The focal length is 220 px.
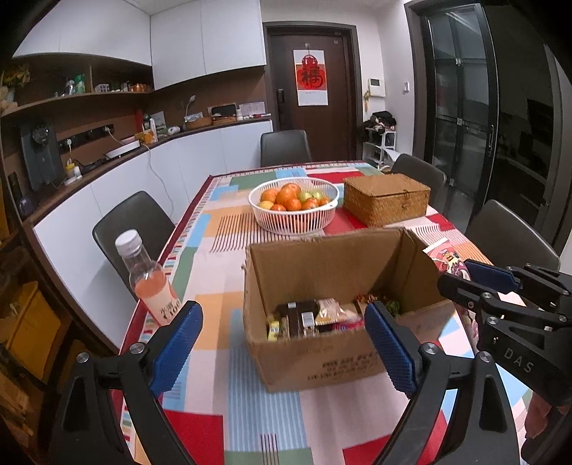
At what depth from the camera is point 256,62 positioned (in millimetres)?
1351

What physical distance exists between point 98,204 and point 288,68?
6.987ft

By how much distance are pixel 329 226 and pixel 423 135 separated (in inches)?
66.36

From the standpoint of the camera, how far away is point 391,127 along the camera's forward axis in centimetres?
179.3

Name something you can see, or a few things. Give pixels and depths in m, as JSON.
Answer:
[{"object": "fruit basket", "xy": [294, 206], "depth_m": 0.543}, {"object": "bottle", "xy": [150, 283], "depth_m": 0.281}]

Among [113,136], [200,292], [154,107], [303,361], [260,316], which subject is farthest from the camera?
[154,107]

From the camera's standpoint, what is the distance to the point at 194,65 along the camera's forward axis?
1287 mm

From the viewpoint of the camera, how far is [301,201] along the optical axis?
600 millimetres

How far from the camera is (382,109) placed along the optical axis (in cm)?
189.5

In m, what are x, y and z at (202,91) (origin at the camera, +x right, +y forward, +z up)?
(-0.778, 1.649, 1.467)

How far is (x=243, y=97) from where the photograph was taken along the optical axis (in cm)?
175.1

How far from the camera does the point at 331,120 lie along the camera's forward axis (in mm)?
2129

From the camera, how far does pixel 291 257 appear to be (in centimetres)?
29.5

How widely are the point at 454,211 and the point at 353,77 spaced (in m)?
1.665

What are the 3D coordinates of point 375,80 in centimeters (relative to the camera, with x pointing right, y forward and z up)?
(97.0, 170.3, 172.5)

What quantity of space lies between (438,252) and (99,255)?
1.134m

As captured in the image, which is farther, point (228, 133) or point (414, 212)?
point (228, 133)

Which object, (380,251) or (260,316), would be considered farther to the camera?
(380,251)
